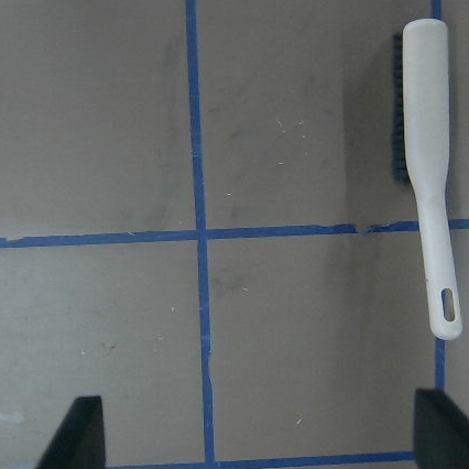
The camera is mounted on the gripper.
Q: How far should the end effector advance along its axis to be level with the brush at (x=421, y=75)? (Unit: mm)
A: About 300 millimeters
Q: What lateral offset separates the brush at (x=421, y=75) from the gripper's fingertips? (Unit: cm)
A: Right 16 centimeters
